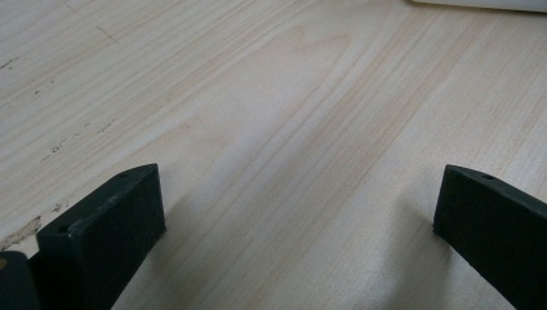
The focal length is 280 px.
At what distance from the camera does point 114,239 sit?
0.063m

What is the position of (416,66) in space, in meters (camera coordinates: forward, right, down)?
(0.129, 0.067, -0.041)

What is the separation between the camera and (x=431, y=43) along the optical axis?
13.6cm

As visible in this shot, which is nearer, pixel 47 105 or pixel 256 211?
pixel 256 211

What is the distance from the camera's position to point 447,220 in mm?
80

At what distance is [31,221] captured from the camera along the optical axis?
0.096 metres

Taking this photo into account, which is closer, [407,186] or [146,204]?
[146,204]

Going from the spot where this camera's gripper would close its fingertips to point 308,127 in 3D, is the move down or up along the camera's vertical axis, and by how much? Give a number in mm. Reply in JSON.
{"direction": "up", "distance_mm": 18}

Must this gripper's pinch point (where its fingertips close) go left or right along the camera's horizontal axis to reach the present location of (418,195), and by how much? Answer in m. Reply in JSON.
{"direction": "right", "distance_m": 0.042}

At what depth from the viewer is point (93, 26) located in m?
0.141

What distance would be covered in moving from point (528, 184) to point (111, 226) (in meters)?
0.137

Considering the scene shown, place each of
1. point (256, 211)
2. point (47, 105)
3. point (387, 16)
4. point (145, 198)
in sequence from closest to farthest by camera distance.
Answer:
1. point (145, 198)
2. point (256, 211)
3. point (47, 105)
4. point (387, 16)

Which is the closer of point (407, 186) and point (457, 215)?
point (457, 215)

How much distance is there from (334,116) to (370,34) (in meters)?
0.055

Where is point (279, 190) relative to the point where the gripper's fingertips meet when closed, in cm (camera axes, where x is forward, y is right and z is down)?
(-1.1, -0.8, 0.6)

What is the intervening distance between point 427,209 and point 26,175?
0.148 meters

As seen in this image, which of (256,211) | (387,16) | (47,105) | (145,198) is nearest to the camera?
(145,198)

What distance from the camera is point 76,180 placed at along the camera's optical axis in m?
0.103

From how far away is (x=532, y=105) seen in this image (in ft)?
0.391

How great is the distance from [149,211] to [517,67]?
0.167 meters

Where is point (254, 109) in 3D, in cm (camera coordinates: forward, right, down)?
(11.8, -0.7, -1.9)

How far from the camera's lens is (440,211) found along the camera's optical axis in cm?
8.2

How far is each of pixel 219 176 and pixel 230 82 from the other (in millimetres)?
45

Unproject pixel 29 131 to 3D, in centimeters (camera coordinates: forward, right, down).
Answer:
(11.3, -9.9, -0.9)

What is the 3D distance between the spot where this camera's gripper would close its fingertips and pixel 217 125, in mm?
38

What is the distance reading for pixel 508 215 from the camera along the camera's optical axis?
6.3 centimetres

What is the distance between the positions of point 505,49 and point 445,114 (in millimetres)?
55
